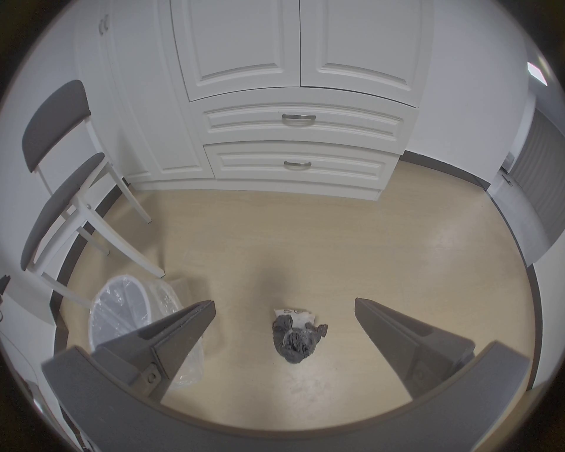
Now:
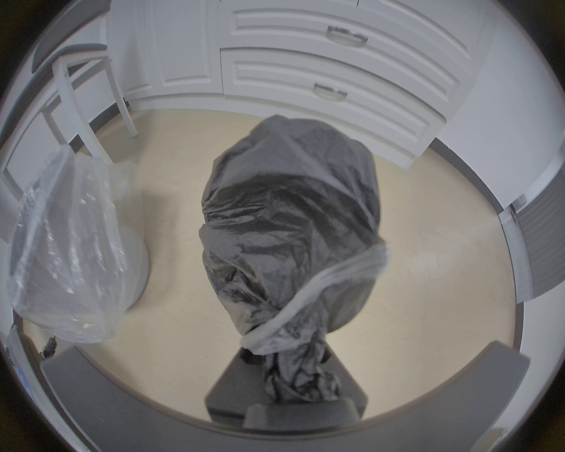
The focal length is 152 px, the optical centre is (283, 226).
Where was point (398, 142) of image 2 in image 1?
[362, 185]
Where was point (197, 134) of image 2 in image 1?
[204, 218]
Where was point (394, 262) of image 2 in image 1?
[371, 289]
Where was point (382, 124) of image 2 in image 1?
[345, 176]
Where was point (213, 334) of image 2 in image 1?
[254, 364]
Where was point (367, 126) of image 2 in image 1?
[333, 181]
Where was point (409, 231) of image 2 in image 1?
[383, 260]
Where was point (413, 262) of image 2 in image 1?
[389, 285]
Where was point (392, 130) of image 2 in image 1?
[355, 178]
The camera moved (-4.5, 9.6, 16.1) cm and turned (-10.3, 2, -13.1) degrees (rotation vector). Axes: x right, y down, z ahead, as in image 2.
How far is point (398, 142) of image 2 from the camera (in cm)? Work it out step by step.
Match in image 1: (362, 185)
Lens distortion: too large to triangulate
Depth by eye ≈ 42.4 cm
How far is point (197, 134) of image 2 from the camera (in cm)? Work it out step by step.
Match in image 1: (204, 218)
Lens distortion: too large to triangulate
Depth by eye ≈ 44.9 cm
